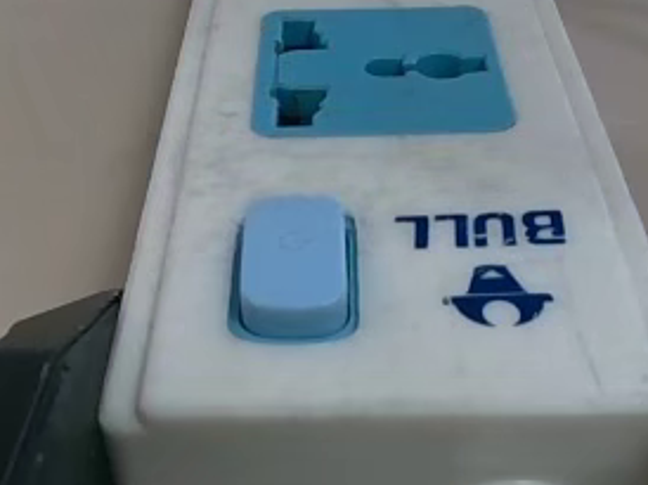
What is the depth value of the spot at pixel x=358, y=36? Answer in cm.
13.5

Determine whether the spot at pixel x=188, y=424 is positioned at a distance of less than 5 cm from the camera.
no

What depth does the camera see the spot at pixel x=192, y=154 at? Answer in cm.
11.4

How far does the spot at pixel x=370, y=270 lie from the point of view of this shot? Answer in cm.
9.7

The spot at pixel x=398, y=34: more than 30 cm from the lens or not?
no

